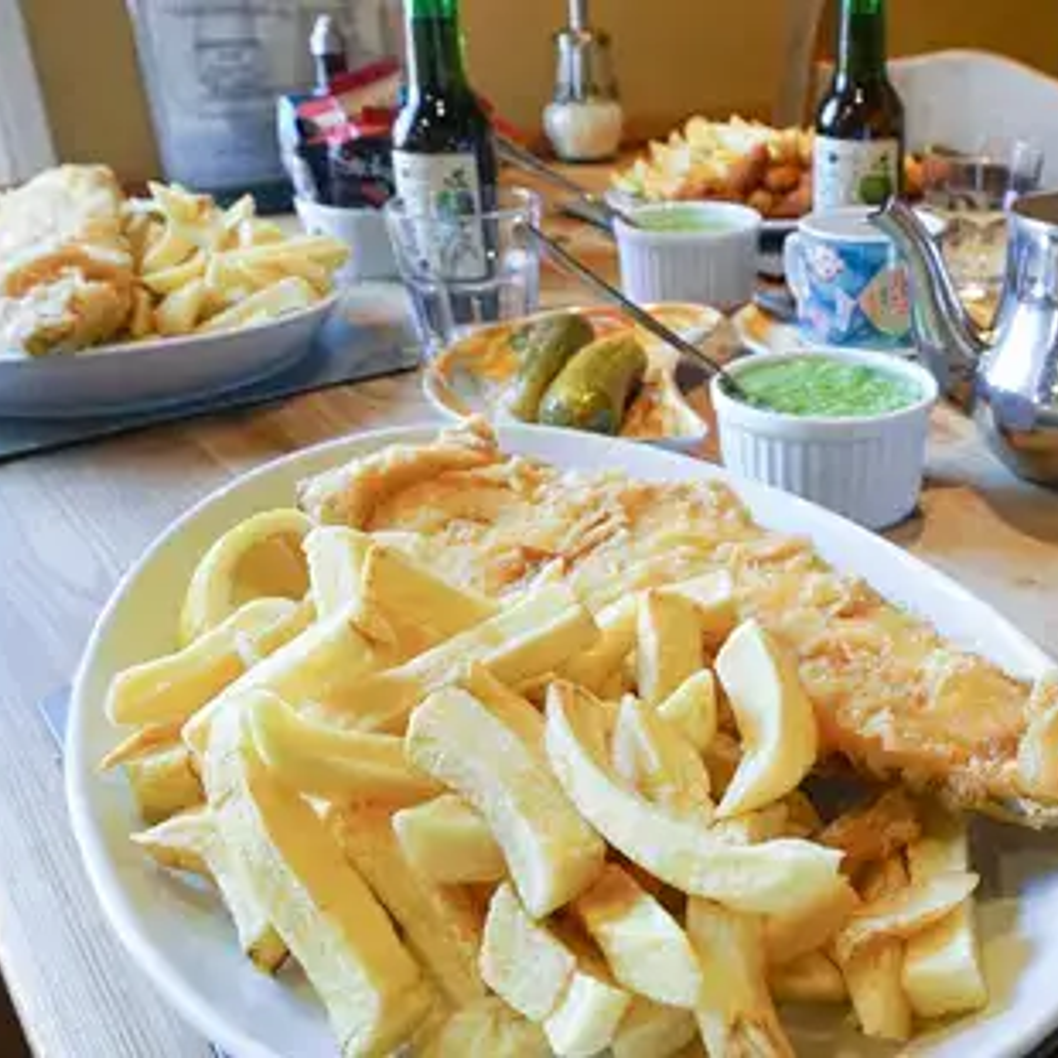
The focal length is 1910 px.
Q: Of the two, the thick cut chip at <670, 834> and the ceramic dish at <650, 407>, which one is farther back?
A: the ceramic dish
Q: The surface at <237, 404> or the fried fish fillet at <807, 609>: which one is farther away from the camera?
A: the surface at <237, 404>
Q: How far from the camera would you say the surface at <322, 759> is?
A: 502 mm
